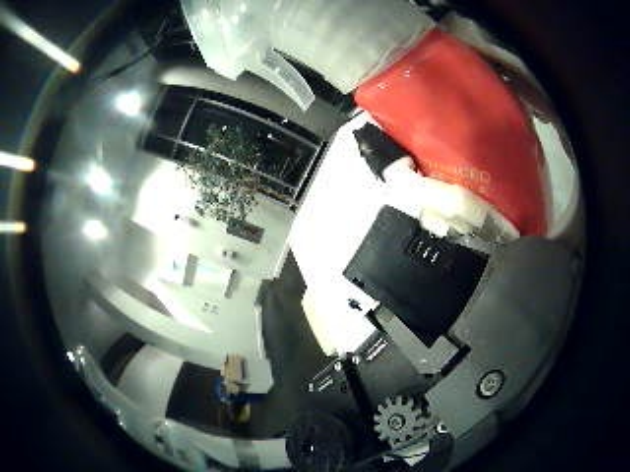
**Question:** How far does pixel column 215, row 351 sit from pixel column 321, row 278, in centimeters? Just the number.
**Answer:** 277.7

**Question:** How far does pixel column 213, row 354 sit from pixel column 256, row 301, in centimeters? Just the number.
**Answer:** 188.0

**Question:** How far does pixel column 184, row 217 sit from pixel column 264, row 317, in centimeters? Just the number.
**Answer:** 277.8

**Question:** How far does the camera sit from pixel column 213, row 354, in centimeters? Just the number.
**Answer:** 167.8

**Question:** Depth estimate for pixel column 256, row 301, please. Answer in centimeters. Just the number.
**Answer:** 354.4

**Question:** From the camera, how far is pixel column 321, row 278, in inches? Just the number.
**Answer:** 20.0

